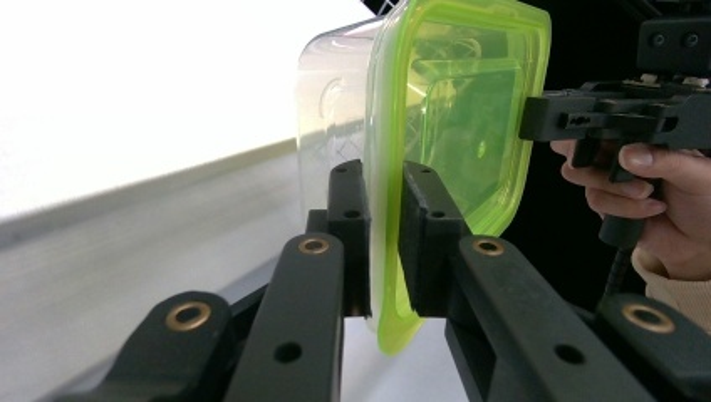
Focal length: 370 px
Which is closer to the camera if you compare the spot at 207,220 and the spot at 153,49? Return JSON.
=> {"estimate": "spot at 207,220"}
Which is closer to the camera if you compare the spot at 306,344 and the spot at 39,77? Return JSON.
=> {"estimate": "spot at 306,344"}
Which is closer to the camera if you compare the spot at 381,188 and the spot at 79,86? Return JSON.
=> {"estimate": "spot at 381,188"}
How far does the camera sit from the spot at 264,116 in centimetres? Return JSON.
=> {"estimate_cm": 49.4}
